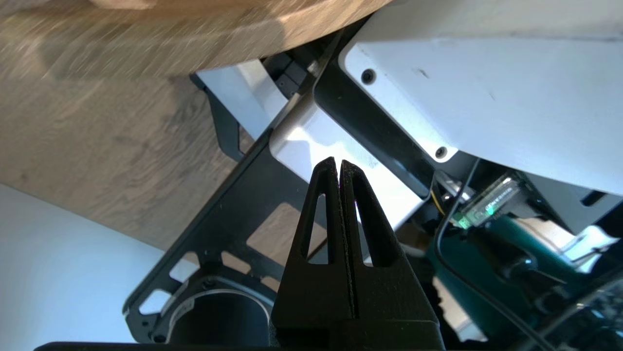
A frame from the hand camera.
(1) How much further from the camera does the spot at (142, 158) appear to be than the spot at (68, 278)?
Solution: 117mm.
(2) Determine whether the spot at (204, 244) is positioned farther from the camera than the spot at (101, 259).
Solution: No.
(3) distance camera the spot at (147, 189)
Solution: 819mm.
(4) Of the spot at (228, 290) and the spot at (86, 293), which lies nearer to the camera?
Solution: The spot at (228, 290).
